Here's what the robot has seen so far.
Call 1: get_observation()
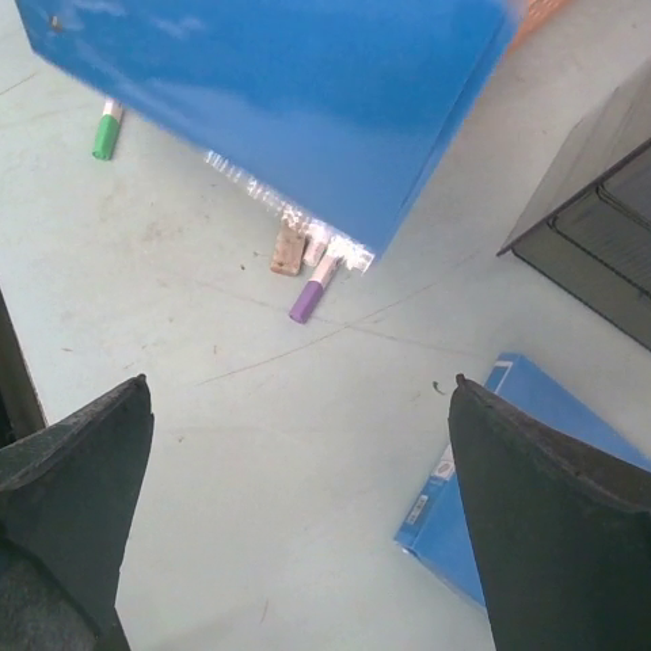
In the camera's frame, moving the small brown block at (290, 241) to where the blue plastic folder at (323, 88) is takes 19 millimeters right, 45 millimeters up and 159 millimeters back.
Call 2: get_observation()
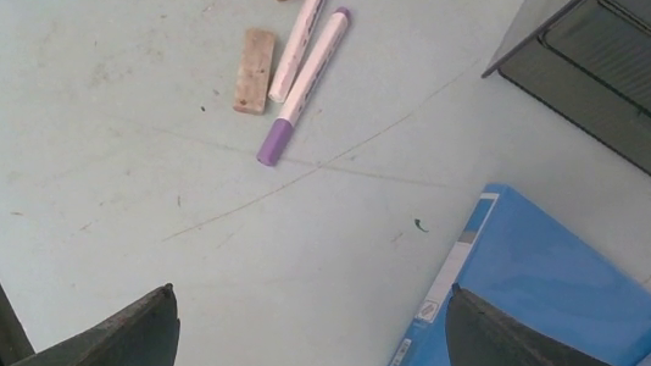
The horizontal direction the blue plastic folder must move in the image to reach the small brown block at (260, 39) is left.
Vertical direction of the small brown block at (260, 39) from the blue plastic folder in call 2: up
